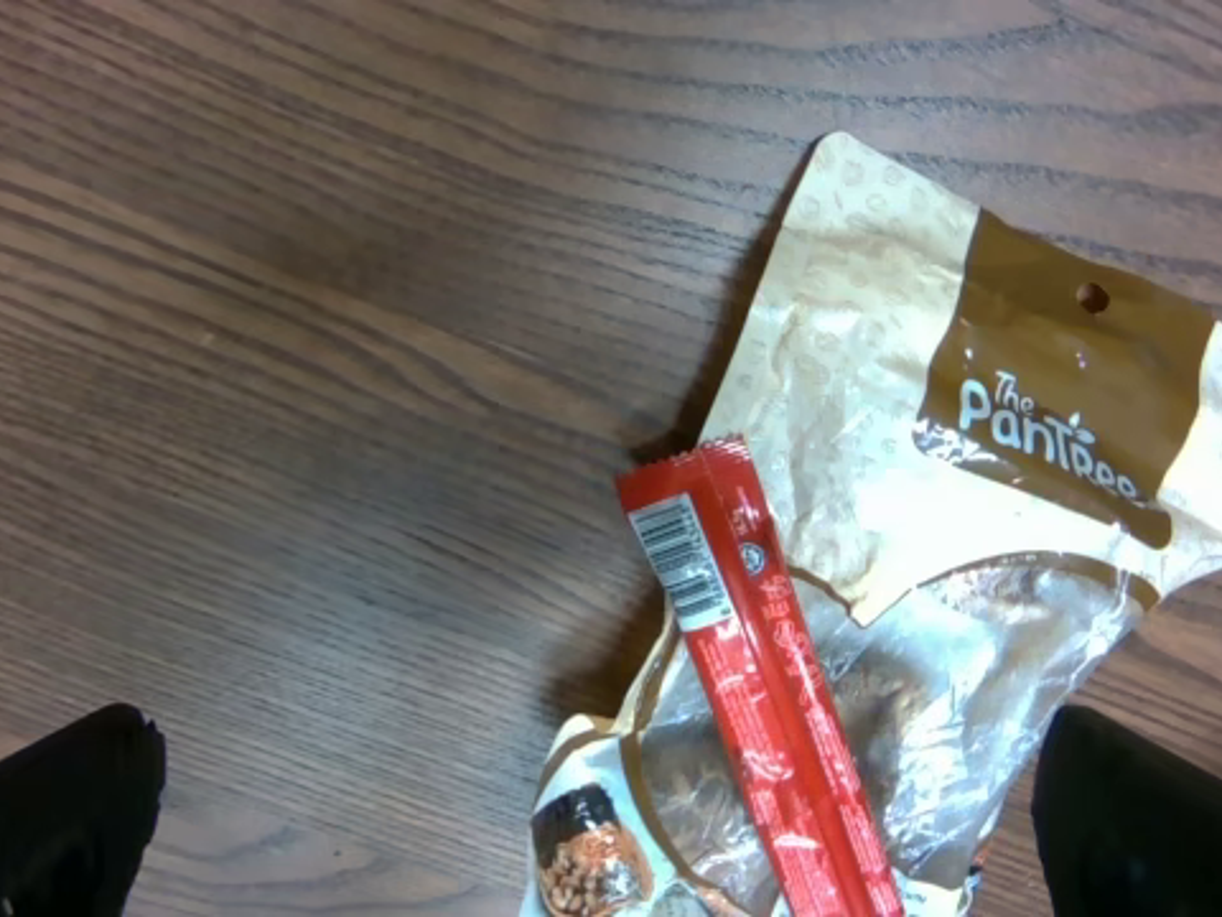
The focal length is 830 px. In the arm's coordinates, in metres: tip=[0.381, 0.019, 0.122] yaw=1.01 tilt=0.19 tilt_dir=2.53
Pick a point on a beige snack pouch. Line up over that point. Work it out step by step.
Beige snack pouch: pixel (1029, 436)
Spot straight below the gripper: (574, 458)
Gap right in the picture: about 0.106 m
Gap up in the picture: about 0.013 m
Picture right, in the arm's axes = (cos(yaw), sin(yaw)) = (cos(1.01), sin(1.01)) = (0.532, 0.847)
Picture up, in the arm's axes = (-sin(yaw), cos(yaw)) = (-0.847, 0.532)
Move = gap right * picture right + gap up * picture up = 0.106 * (0.532, 0.847) + 0.013 * (-0.847, 0.532) = (0.045, 0.097) m
New position = tip + move = (0.381, 0.019) + (0.045, 0.097) = (0.426, 0.116) m
Distance to move = sqrt(0.045^2 + 0.097^2) = 0.107 m
Already lined up (within 0.02 m)? 0.107 >= 0.02, so no
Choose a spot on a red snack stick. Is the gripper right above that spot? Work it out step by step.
Red snack stick: pixel (691, 497)
Spot straight below the gripper: (574, 458)
Gap right in the picture: about 0.028 m
Gap up in the picture: about -0.004 m
Picture right, in the arm's axes = (cos(yaw), sin(yaw)) = (cos(1.01), sin(1.01)) = (0.532, 0.847)
Picture up, in the arm's axes = (-sin(yaw), cos(yaw)) = (-0.847, 0.532)
Move = gap right * picture right + gap up * picture up = 0.028 * (0.532, 0.847) + (-0.004) * (-0.847, 0.532) = (0.018, 0.022) m
New position = tip + move = (0.381, 0.019) + (0.018, 0.022) = (0.399, 0.041) m
Distance to move = sqrt(0.018^2 + 0.022^2) = 0.028 m
Lined up (within 0.02 m)? 0.028 >= 0.02, so no
